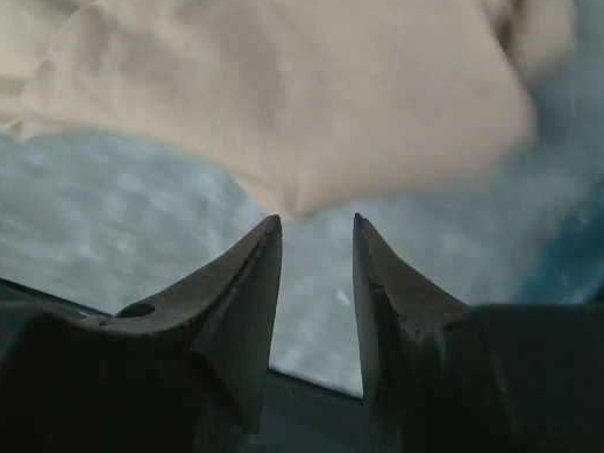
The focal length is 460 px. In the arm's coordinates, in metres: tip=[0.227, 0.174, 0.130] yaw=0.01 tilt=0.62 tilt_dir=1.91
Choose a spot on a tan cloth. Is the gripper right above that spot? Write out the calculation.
Tan cloth: at (303, 40)
Where the gripper would land: (366, 152)
Offset right in the image ≈ -0.039 m
Offset up in the image ≈ 0.057 m
Image right, in the arm's axes = (cos(yaw), sin(yaw)) = (cos(0.01), sin(0.01)) = (1.000, 0.010)
Image up, in the arm's axes = (-sin(yaw), cos(yaw)) = (-0.010, 1.000)
Move = offset right × image right + offset up × image up = -0.039 × (1.000, 0.010) + 0.057 × (-0.010, 1.000) = (-0.040, 0.057) m
New position = tip + move = (0.227, 0.174) + (-0.040, 0.057) = (0.187, 0.231) m
Length of the move = √((-0.040)² + 0.057²) = 0.070 m
Lined up (within 0.02 m)? 0.070 ≥ 0.02, so no
